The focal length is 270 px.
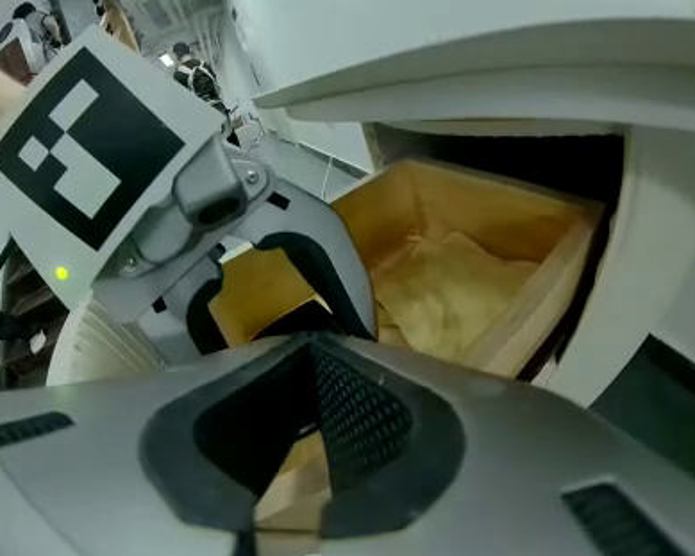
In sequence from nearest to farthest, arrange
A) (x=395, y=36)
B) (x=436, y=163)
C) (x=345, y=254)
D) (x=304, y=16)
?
(x=345, y=254) → (x=436, y=163) → (x=395, y=36) → (x=304, y=16)

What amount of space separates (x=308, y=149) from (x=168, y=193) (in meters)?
3.049

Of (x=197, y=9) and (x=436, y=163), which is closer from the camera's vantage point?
(x=436, y=163)

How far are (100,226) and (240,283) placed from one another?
20.9 centimetres

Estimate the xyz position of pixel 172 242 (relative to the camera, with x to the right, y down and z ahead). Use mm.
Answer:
(-75, -12, 102)

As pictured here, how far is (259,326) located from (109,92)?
287 millimetres

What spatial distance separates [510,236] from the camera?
0.795 feet

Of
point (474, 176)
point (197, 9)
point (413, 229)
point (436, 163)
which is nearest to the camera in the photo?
point (474, 176)

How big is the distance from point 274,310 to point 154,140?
258mm

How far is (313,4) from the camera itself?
95.2cm

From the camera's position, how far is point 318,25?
1.059 meters

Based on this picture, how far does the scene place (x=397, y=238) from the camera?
340 mm

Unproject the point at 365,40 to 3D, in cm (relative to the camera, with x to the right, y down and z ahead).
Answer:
(10.6, -98.2, 86.1)

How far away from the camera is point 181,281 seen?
12.0 cm

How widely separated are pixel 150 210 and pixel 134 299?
0.046 meters

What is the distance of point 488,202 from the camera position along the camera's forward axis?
9.42 inches

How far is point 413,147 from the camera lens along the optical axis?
11.83 inches

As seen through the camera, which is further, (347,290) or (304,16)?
(304,16)

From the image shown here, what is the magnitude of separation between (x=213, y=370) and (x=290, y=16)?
210.7 cm

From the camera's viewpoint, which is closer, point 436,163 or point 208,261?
point 208,261

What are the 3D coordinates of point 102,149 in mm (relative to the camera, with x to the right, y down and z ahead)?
(-86, -40, 64)

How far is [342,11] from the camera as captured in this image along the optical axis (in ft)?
2.750

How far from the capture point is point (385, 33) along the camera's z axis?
74.8 centimetres
